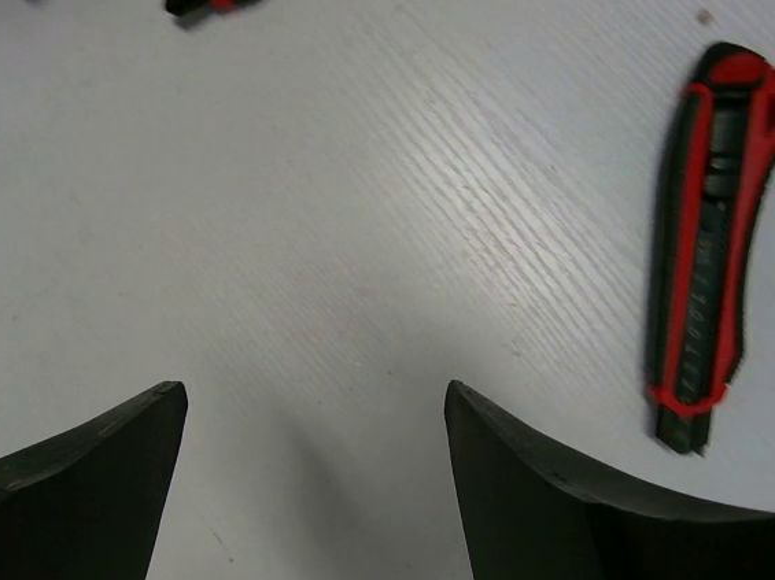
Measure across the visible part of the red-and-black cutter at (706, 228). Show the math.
Real size ≈ 15.8 cm
Edge pixels: (671, 447), (737, 45)
Size in pixels = sqrt((737 - 671)^2 + (447 - 45)^2) = 407 px
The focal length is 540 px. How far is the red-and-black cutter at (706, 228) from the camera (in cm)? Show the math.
Depth = focal length * real size / size in pixels = 540 * 15.8 / 407 = 21.0 cm
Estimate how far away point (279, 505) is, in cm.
27.4
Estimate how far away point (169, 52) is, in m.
0.28
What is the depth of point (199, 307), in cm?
27.9
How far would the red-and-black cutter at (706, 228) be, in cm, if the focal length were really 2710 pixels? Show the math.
Depth = focal length * real size / size in pixels = 2710 * 15.8 / 407 = 105.2 cm
